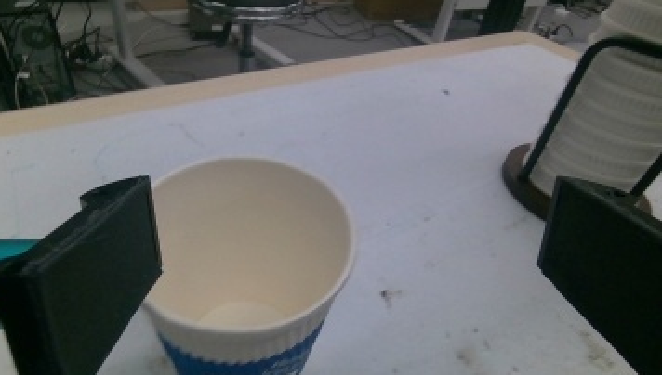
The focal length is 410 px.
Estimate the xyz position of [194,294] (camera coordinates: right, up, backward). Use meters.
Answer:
(-0.064, -0.050, -0.187)

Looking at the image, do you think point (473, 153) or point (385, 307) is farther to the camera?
point (473, 153)

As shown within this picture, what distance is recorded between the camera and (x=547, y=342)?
225 millimetres

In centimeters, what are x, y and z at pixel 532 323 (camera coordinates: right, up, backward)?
(11.4, -7.8, -23.3)

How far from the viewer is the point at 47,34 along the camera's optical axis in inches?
51.15

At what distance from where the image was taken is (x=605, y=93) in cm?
25.7

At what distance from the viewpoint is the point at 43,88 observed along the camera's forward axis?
4.506 ft

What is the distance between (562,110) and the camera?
278 millimetres

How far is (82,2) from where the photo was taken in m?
2.22

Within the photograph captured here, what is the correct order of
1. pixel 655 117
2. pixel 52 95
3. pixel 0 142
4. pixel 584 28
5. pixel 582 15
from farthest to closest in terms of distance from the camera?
pixel 582 15
pixel 584 28
pixel 52 95
pixel 0 142
pixel 655 117

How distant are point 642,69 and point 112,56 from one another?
74.48 inches

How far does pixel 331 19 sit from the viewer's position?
245.9 cm

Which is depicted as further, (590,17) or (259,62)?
(590,17)

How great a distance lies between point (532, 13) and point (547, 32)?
185 mm

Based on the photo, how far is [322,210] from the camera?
0.518ft

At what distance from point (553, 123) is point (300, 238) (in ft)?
0.70

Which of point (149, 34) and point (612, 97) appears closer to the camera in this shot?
point (612, 97)

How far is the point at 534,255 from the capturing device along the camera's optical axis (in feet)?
0.90

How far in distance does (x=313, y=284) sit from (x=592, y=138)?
0.22 meters

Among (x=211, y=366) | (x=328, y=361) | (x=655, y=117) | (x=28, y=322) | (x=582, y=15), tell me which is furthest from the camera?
(x=582, y=15)

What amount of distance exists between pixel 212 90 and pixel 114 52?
1.58m

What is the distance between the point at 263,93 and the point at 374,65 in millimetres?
186

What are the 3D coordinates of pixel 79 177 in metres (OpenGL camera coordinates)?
(-0.176, 0.007, -0.273)
